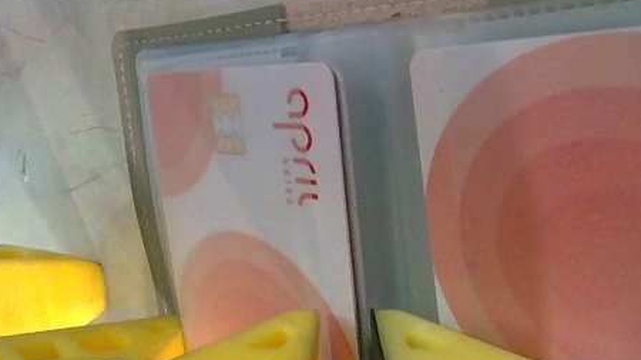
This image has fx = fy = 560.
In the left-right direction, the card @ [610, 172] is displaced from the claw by 0.034 m to the right.
